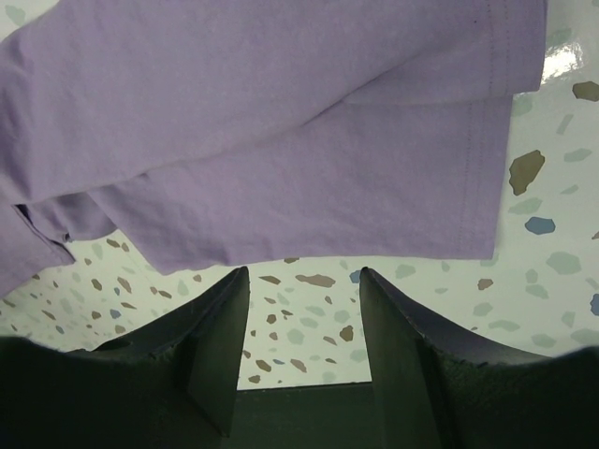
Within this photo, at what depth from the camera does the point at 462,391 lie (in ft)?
0.169

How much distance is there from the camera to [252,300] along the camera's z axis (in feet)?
1.054

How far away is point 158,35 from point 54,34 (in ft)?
0.227

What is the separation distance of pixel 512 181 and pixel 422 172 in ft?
0.159

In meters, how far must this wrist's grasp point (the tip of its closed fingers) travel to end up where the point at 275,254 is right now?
0.136

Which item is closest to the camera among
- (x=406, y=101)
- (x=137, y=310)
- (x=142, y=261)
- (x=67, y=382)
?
(x=67, y=382)

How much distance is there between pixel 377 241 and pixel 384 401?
156 millimetres

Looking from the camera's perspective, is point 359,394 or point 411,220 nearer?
point 411,220

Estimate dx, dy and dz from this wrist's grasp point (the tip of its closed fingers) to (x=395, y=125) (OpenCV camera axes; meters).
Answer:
(0.051, -0.076, 0.055)

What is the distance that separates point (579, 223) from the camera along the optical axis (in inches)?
8.07

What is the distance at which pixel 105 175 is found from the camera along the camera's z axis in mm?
268

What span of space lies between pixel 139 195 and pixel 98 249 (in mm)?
96

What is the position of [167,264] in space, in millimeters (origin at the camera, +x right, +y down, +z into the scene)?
(-123, 30, 323)

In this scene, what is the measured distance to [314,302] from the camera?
30.0cm

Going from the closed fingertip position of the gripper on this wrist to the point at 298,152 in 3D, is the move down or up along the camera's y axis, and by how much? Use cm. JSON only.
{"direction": "up", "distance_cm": 6.7}

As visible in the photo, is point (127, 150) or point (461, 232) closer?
point (461, 232)

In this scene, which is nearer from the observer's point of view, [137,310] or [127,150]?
[127,150]

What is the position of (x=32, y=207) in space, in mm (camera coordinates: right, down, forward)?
(-235, -20, 311)

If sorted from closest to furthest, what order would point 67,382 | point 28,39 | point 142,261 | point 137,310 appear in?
point 67,382
point 28,39
point 142,261
point 137,310

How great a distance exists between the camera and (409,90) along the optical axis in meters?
0.192

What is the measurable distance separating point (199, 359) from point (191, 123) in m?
0.194

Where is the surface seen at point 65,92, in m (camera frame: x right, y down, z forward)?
(-0.153, -0.088, 0.230)

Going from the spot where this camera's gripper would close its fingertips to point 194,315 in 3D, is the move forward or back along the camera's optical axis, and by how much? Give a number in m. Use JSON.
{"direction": "back", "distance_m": 0.057}

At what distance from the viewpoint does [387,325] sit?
0.313 ft

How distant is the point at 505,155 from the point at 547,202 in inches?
1.47

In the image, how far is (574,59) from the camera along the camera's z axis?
16.5cm

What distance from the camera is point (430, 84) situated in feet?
0.615
